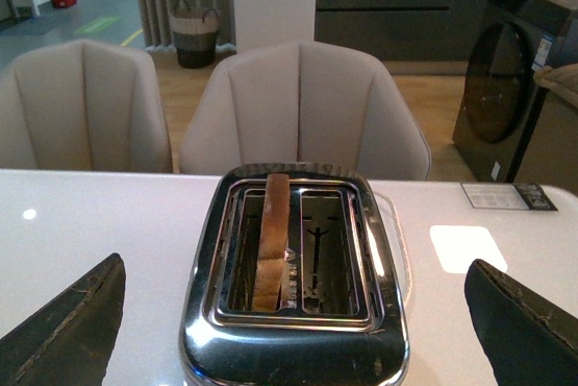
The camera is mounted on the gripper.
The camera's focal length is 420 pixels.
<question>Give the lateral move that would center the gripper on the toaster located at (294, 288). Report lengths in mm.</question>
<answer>16 mm to the right</answer>
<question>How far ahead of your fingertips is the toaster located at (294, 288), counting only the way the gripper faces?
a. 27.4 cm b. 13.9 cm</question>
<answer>b</answer>
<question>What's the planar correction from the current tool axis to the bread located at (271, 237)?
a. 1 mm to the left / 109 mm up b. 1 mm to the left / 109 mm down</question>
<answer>b</answer>
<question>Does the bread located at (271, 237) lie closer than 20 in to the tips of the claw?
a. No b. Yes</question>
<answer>b</answer>
